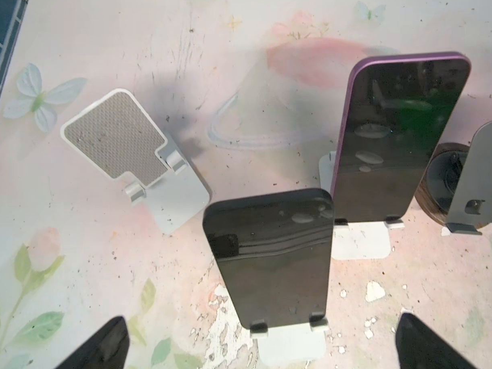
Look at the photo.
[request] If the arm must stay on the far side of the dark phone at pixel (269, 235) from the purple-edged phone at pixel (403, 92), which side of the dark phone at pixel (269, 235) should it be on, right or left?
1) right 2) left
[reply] 2)
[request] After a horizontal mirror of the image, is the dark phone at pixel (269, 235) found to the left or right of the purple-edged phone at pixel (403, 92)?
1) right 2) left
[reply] 1)
